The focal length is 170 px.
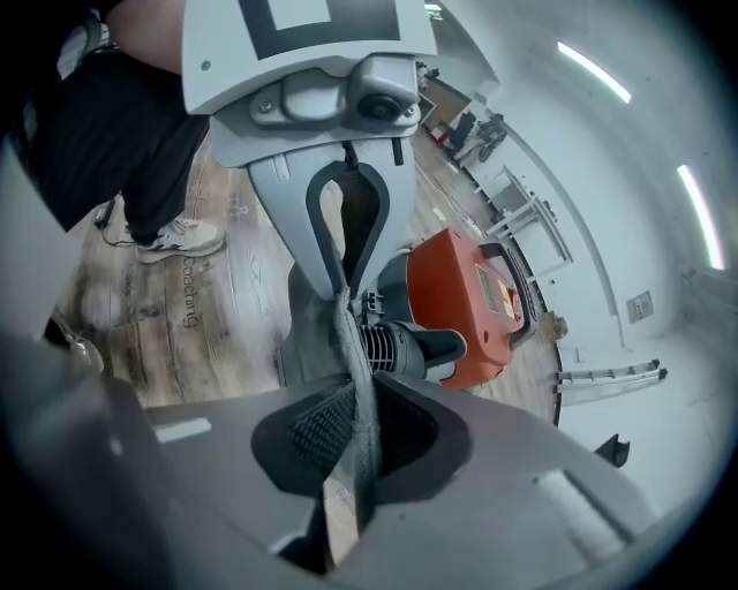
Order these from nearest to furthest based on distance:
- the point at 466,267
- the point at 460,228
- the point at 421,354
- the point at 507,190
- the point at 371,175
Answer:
the point at 371,175 → the point at 421,354 → the point at 466,267 → the point at 460,228 → the point at 507,190

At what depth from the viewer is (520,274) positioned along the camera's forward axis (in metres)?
0.190

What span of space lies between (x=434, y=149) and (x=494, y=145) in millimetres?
1475

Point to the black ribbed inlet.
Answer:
[406, 346]

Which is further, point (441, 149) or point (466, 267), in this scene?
point (441, 149)

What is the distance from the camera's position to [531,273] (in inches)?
112.94

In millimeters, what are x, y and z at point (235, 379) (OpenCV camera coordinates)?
(-334, 230, 341)

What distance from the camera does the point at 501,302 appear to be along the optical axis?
0.213 meters

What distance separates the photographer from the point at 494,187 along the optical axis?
3098 mm

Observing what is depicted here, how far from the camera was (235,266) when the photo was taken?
17.20 inches

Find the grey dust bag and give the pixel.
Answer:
(309, 330)

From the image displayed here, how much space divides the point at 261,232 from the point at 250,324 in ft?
1.009

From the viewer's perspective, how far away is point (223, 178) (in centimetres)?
49.4

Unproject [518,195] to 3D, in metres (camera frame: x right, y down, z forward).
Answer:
(3.141, -1.956, 2.743)

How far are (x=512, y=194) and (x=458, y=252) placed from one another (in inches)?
174.83

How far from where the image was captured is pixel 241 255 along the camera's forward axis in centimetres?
45.7

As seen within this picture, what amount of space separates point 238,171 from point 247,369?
0.753 meters

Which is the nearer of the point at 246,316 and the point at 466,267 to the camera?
the point at 466,267

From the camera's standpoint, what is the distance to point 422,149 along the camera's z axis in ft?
7.163
